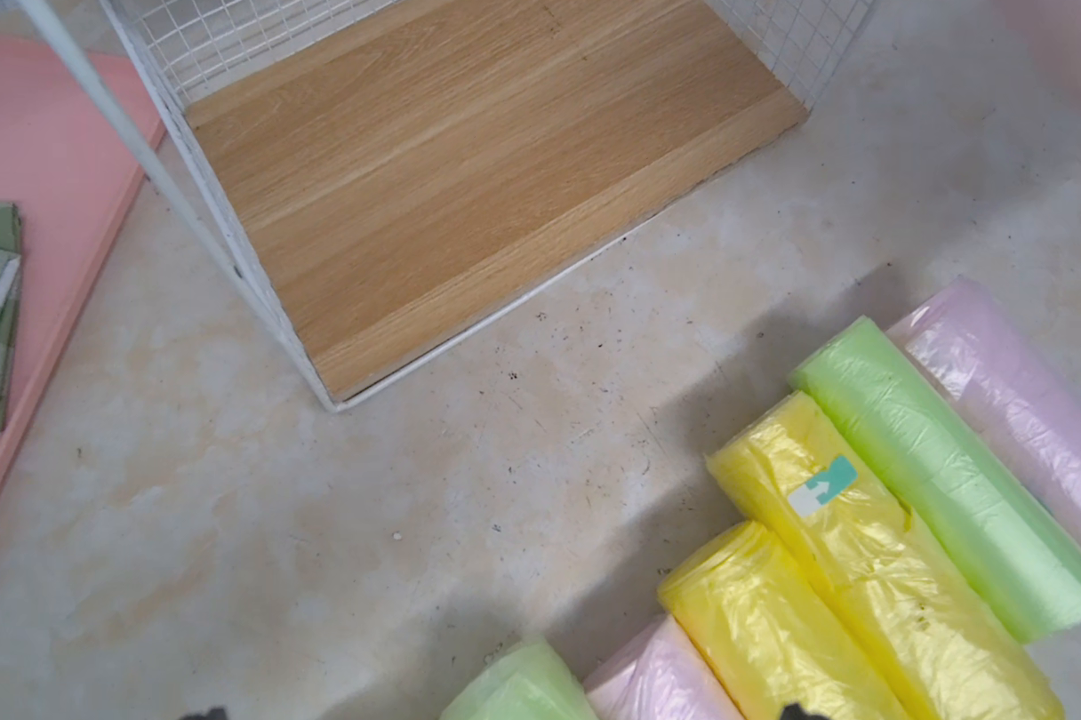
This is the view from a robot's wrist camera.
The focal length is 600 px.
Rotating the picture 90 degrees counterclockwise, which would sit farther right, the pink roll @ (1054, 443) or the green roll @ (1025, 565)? the green roll
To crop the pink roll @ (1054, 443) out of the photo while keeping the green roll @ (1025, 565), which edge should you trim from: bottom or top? top
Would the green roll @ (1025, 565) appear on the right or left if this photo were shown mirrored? left
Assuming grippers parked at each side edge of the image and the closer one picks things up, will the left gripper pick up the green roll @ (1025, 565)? no
